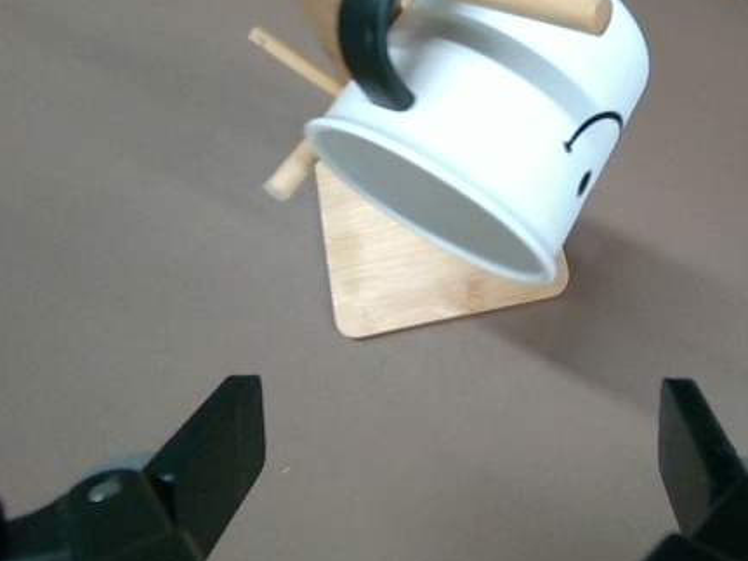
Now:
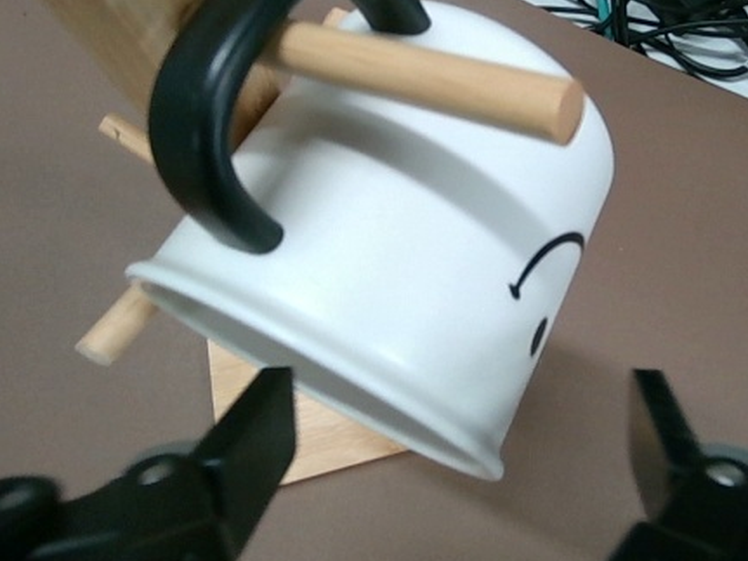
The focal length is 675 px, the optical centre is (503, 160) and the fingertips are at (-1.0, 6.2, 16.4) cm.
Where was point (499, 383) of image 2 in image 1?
[555, 207]
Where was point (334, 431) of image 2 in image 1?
[424, 293]
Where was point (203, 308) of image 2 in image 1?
[366, 146]
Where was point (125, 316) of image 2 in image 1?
[295, 167]
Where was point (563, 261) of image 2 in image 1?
[605, 132]
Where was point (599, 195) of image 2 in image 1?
[637, 86]
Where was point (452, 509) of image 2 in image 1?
[519, 359]
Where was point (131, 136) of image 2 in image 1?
[273, 44]
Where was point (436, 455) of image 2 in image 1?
[510, 272]
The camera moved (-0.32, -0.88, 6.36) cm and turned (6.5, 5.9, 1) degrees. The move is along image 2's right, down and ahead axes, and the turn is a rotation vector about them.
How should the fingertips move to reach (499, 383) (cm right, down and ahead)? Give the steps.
Same point in image 1: (555, 207)
Lens distortion: small
With the camera's turn undone = (555, 207) rotated by (-6.5, -5.9, -1) degrees = (487, 284)
Shift in y = 284 − 383 = -99 px
Pixels from centre = 284 − 160 = 124 px
Depth = (focal length × move down − pixels from centre × move ahead) / shift = (675 × (-0.88) − 124 × 6.36) / (-99) = (-594 − 788.64) / (-99) = -1382.64 / (-99) = 14.0 cm
Right of the camera = (x − centre x) × depth / focal length = (499 − 503) × 14.0 / 675 = -0.1 cm
Down from the camera = (y − centre y) × depth / focal length = (383 − 160) × 14.0 / 675 = 4.6 cm
From the fingertips = (right, down, depth) − fingertips = (-0.1, 4.6, 14.0) − (-1.0, 6.2, 16.4) = (0.9, -1.6, -2.4) cm
If I closed now, would that point be between the fingertips? no
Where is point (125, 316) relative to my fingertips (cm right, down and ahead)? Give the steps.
Same point in image 1: (295, 167)
Lens distortion: small
With the camera's turn undone = (295, 167) rotated by (-6.5, -5.9, -1) degrees = (215, 250)
Shift in x = 215 − 125 = 90 px
Pixels from centre = 215 − 503 = -288 px
Depth = (focal length × move right − pixels from centre × move ahead) / shift = (675 × (-0.32) − (-288) × 6.36) / 90 = (-216 − (-1831.68)) / 90 = 1615.68 / 90 = 18.0 cm
Right of the camera = (x − centre x) × depth / focal length = (125 − 503) × 18.0 / 675 = -10.1 cm
Down from the camera = (y − centre y) × depth / focal length = (316 − 160) × 18.0 / 675 = 4.2 cm
From the fingertips = (right, down, depth) − fingertips = (-10.1, 4.2, 18.0) − (-1.0, 6.2, 16.4) = (-9.1, -2.0, 1.6) cm
If I closed now, would that point be between the fingertips? no
